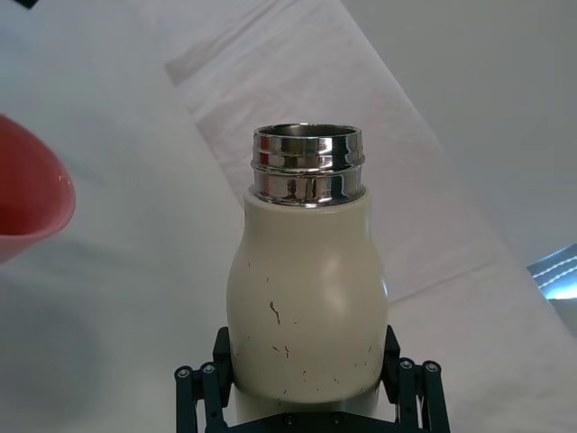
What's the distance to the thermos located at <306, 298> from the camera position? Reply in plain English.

Measured from the camera, the thermos located at <306, 298> is 0.129 m away.

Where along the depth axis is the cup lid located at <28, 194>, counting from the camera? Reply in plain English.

The distance between the lens and the cup lid located at <28, 194> is 0.170 m.

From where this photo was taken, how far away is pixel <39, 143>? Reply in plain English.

Pixel <39, 143> sits 0.167 m from the camera.

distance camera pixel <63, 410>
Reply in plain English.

The image puts pixel <63, 410> at a depth of 0.190 m.

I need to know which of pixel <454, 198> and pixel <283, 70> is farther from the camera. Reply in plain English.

Of the pair pixel <454, 198> and pixel <283, 70>, the one farther out is pixel <283, 70>.

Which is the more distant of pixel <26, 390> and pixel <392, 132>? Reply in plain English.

Seen from the camera, of pixel <26, 390> and pixel <392, 132> the further one is pixel <392, 132>.

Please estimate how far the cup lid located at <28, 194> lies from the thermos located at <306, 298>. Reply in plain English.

Measured in 3D, the distance from the cup lid located at <28, 194> to the thermos located at <306, 298> is 0.145 m.

